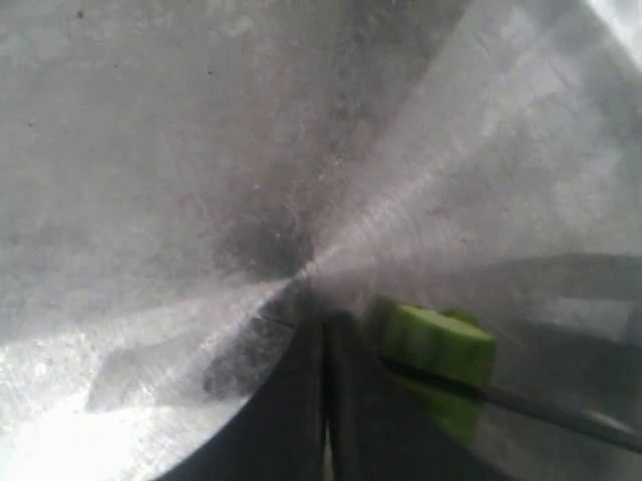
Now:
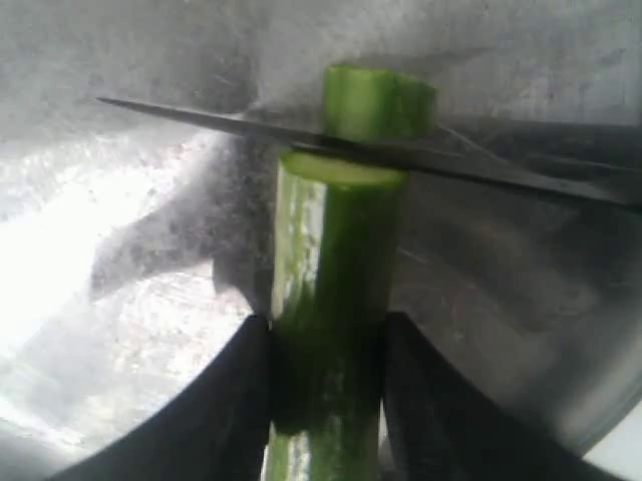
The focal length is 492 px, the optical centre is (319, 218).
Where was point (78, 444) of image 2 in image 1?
out of view
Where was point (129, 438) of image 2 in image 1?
on the gripper
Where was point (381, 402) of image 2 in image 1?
on the gripper
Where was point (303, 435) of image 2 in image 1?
out of view
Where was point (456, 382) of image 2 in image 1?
on the gripper
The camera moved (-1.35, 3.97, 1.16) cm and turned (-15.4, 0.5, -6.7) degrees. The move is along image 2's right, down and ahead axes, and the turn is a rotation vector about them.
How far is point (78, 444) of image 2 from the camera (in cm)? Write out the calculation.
Same point in image 1: out of view, so can't triangulate
Depth: about 13.9 cm
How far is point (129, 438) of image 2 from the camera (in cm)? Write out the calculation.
Same point in image 1: it moves with the camera, so can't triangulate
Depth: about 6.9 cm
